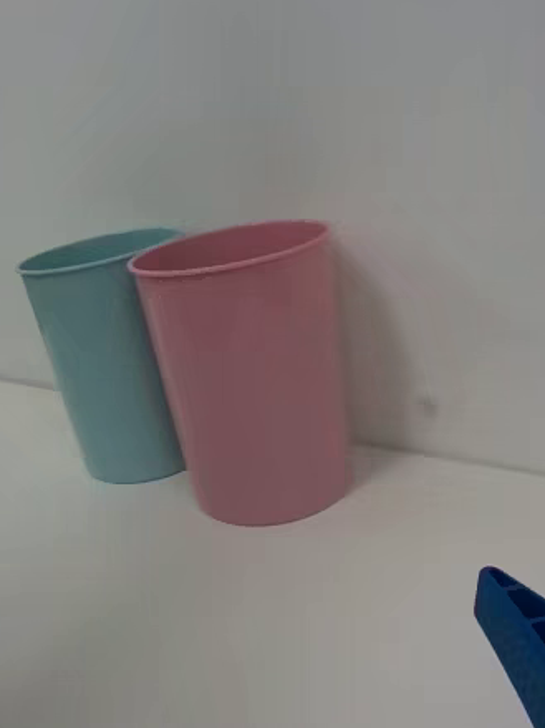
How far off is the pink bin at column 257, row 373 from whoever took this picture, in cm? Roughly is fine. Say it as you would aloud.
forty-nine centimetres
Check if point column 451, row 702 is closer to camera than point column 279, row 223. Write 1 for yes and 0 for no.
1
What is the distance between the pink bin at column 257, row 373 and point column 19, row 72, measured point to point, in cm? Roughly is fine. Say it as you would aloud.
forty-eight centimetres
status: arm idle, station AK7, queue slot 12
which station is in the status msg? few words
station AK7
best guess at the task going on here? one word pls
stacking
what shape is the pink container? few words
tapered, open-topped cylinder
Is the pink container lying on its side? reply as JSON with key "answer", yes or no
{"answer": "no"}
